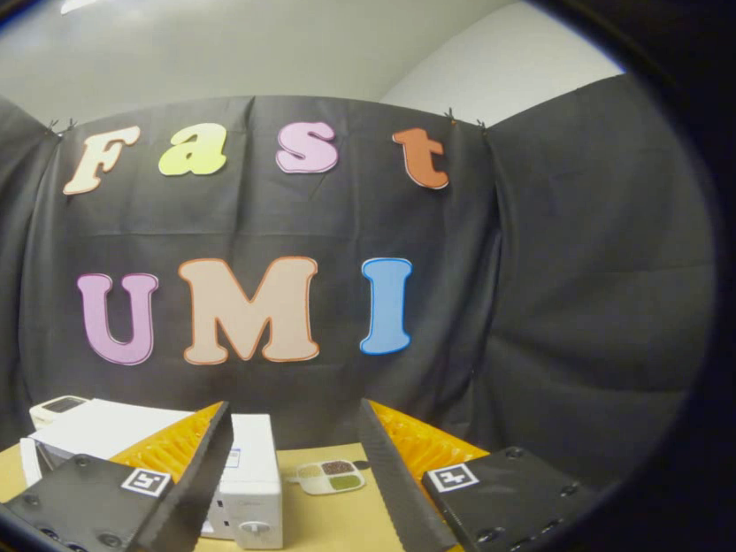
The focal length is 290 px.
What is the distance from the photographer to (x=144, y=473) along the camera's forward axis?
4.7 cm

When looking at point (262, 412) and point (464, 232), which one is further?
point (464, 232)

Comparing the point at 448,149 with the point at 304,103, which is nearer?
the point at 304,103

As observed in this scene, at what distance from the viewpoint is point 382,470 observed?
9.7cm

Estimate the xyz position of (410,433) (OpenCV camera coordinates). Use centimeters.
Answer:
(2.6, 8.3, 11.6)

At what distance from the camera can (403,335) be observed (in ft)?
2.829

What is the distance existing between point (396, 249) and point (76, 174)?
1.142 metres

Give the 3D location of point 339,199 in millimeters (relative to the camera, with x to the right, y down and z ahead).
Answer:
(-79, -263, 831)

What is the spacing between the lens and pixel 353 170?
863 mm

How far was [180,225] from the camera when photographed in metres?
0.652

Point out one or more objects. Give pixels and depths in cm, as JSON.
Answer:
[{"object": "food tray", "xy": [328, 477], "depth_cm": 54.5}]

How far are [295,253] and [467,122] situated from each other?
107.2 centimetres

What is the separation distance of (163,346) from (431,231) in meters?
0.919

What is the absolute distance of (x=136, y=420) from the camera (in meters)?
0.365

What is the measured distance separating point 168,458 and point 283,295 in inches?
27.10

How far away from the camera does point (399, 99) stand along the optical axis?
185.6 centimetres

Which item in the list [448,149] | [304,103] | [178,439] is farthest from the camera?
[448,149]

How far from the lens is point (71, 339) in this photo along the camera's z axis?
0.465 meters
